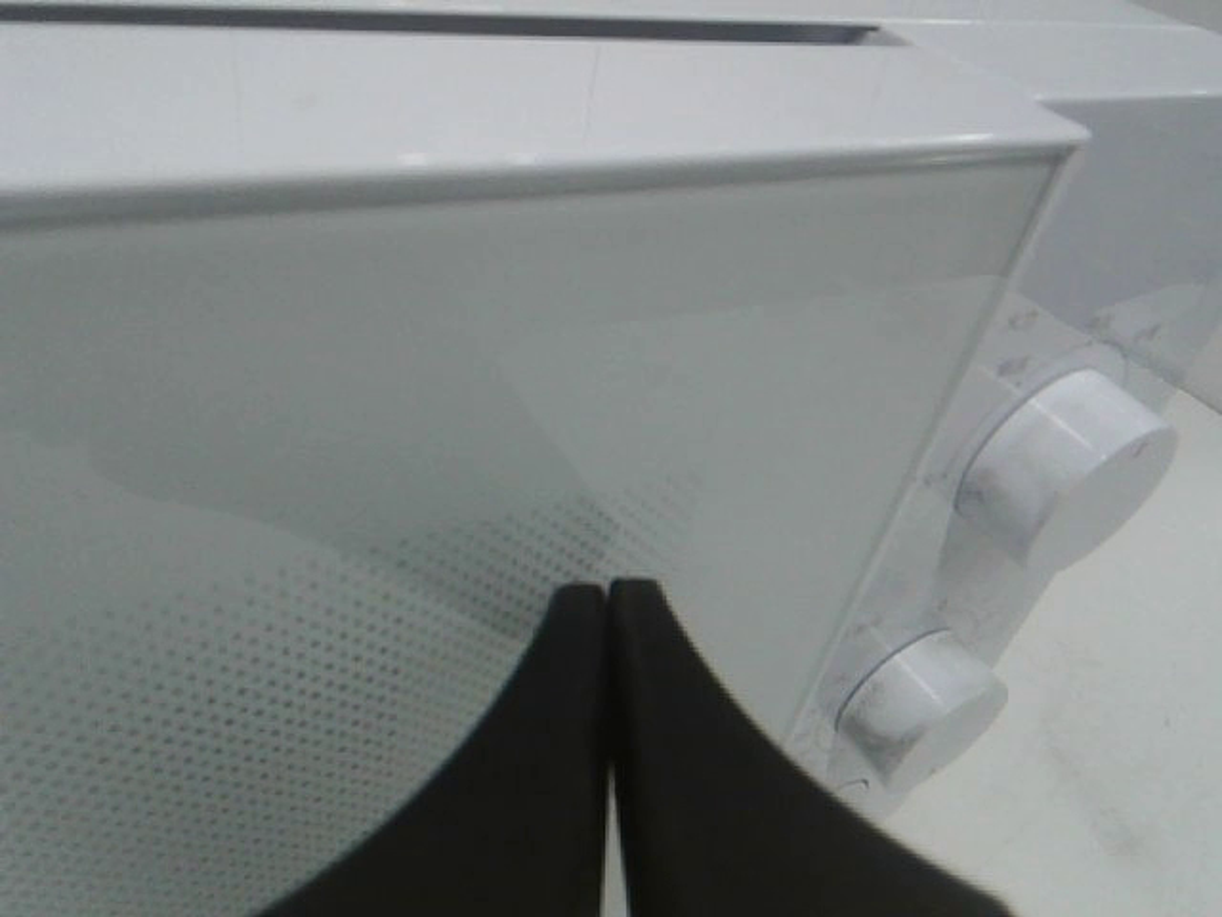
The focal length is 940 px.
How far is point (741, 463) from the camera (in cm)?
12.7
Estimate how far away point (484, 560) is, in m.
0.11
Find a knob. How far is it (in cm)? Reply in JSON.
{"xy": [1079, 457], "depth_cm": 16.2}
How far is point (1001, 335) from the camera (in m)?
0.15
